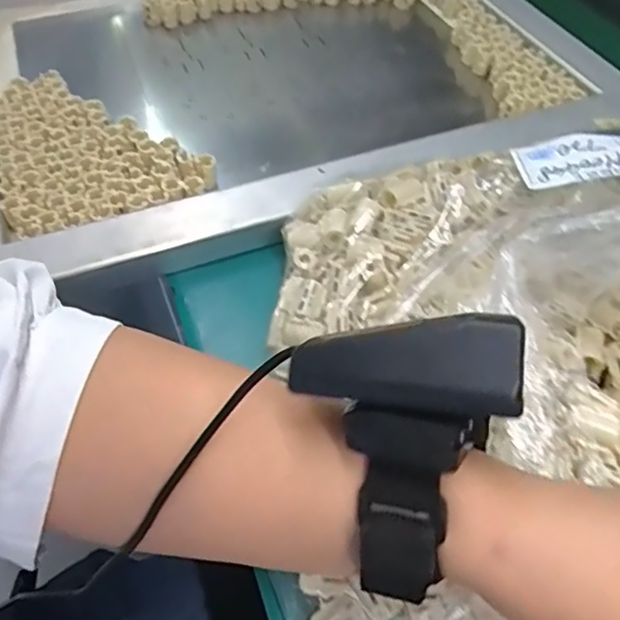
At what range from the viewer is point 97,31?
55.6cm

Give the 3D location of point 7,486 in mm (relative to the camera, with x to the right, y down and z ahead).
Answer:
(-115, 67, 220)

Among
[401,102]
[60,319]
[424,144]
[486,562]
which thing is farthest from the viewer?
[401,102]

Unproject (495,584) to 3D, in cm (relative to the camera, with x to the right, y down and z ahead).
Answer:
(5.3, 7.8, 17.6)

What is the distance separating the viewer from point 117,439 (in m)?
0.231

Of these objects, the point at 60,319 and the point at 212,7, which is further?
the point at 212,7

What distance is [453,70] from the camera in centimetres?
52.2

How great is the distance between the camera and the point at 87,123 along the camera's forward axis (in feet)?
1.334

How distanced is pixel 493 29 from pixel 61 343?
457 millimetres

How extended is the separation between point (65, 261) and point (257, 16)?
0.348 metres

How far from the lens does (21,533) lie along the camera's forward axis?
8.96 inches

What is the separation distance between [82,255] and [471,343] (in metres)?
0.242

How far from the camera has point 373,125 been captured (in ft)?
1.477

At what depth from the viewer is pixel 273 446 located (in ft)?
0.680

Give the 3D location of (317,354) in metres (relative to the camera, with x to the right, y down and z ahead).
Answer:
(0.002, 0.014, 0.188)

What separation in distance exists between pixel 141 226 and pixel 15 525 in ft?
0.602

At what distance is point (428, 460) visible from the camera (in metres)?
0.180

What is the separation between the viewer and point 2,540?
0.230 m

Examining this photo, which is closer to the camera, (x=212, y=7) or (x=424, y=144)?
(x=424, y=144)

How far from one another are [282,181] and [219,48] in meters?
0.212

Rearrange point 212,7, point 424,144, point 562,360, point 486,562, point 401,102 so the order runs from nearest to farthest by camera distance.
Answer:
point 486,562
point 562,360
point 424,144
point 401,102
point 212,7
